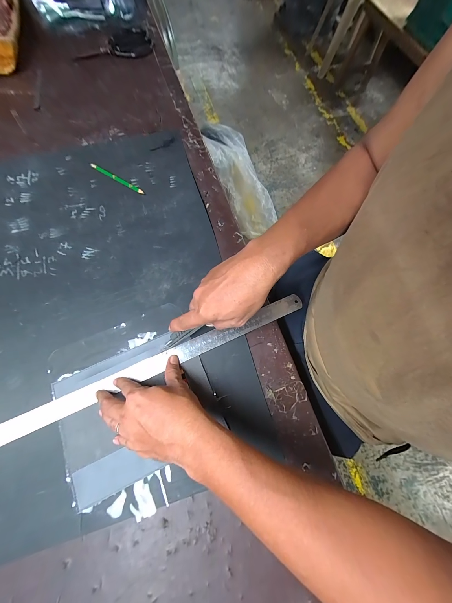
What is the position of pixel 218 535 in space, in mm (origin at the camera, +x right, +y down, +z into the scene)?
(-10, 304, 294)

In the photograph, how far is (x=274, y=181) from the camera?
1503 millimetres

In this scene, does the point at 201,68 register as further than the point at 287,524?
Yes

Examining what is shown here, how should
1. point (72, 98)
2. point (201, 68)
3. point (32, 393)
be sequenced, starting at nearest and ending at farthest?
1. point (32, 393)
2. point (72, 98)
3. point (201, 68)

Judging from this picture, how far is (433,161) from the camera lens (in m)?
0.18

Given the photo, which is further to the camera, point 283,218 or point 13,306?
point 13,306

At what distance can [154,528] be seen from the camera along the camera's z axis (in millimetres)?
294

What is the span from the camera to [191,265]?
0.41 metres

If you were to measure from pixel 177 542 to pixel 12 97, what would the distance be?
96.8 centimetres

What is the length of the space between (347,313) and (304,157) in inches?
67.04

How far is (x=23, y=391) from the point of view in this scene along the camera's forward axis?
338mm

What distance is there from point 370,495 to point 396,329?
1.16m

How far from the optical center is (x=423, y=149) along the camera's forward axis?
191 mm

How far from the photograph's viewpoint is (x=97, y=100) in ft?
1.84

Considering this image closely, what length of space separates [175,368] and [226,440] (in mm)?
137

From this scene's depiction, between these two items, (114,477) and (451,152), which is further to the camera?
(114,477)

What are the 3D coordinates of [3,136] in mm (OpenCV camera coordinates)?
(-504, -375, 512)

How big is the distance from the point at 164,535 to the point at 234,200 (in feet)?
4.41

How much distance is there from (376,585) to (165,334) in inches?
12.95

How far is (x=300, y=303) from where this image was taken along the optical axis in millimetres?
393

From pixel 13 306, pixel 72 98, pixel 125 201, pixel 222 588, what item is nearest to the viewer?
pixel 222 588

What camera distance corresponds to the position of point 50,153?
480 millimetres

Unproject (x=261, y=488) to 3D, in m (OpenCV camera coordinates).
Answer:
(0.032, 0.169, 0.204)
